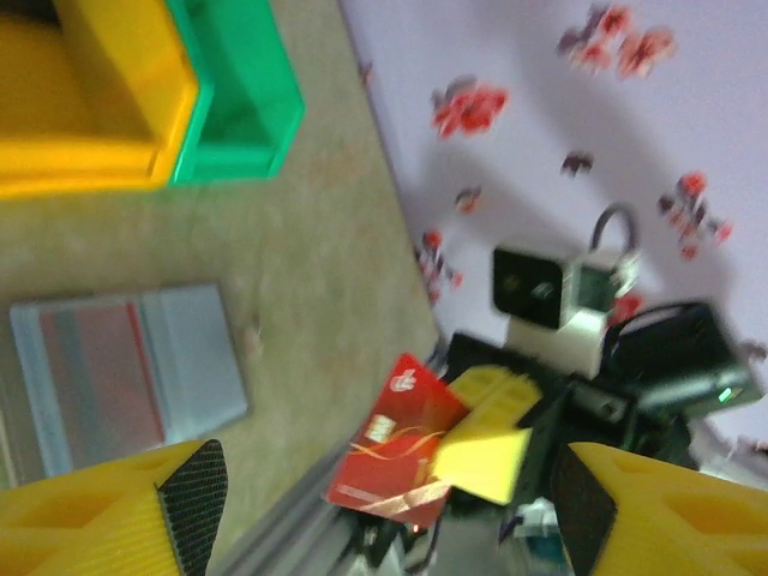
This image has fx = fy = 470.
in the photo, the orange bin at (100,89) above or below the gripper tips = above
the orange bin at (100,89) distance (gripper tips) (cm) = 29.1
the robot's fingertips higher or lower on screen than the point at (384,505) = higher
